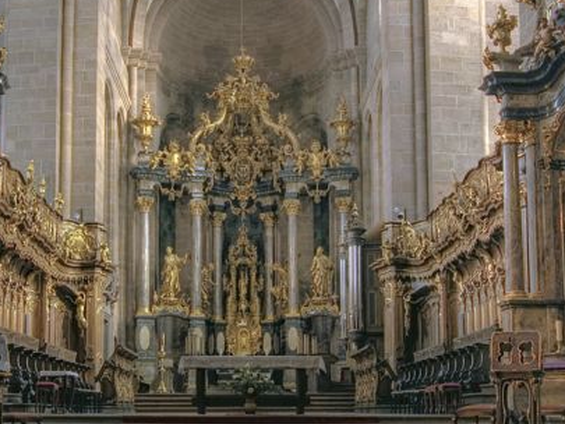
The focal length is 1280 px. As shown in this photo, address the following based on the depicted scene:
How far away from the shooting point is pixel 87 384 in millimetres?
23493

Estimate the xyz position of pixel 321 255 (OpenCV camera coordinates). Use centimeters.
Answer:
(101, 114, 3327)

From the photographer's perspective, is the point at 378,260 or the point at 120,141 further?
the point at 120,141

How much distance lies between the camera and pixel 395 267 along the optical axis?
24.4 m

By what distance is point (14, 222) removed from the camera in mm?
19431

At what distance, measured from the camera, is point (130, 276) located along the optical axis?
33296 millimetres

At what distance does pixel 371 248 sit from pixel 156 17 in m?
11.4

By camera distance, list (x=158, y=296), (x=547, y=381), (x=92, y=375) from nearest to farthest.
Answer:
1. (x=547, y=381)
2. (x=92, y=375)
3. (x=158, y=296)

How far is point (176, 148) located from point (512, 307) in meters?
19.8

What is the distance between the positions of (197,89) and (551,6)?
22.9m

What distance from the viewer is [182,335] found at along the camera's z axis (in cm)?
3306

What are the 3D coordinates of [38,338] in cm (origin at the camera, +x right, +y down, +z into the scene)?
(-419, 217, 2193)

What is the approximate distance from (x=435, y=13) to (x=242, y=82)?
31.4ft

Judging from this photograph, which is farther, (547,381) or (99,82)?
(99,82)

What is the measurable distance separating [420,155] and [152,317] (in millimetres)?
10141

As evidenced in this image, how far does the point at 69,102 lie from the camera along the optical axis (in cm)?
2512

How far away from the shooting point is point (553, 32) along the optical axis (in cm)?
1531

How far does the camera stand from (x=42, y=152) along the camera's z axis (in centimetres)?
2465

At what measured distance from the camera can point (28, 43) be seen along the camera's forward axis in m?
25.0

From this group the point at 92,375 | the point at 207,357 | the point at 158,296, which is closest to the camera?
the point at 207,357

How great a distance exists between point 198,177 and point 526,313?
776 inches

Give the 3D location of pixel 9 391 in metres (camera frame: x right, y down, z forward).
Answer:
(-3.83, 2.51, 17.89)

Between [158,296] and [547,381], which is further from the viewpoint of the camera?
[158,296]
